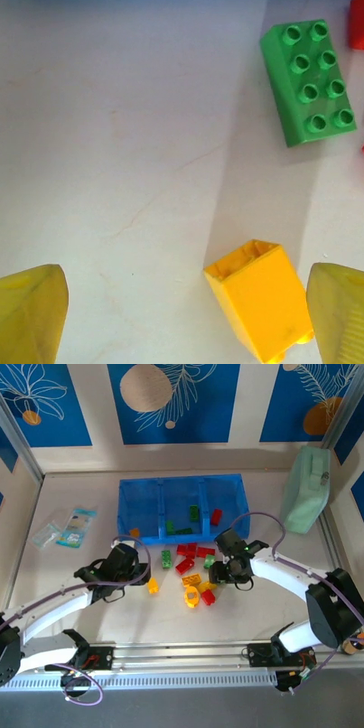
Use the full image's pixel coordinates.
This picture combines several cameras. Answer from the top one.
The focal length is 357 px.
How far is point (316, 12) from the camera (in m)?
0.214
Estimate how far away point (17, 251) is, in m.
0.163
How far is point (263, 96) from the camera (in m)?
0.198
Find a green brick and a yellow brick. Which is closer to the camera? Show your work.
Green brick: at (309, 83), depth ≈ 18.1 cm
Yellow brick: at (260, 295), depth ≈ 14.7 cm
Depths: 14.7 < 18.1
Closer to the camera: yellow brick
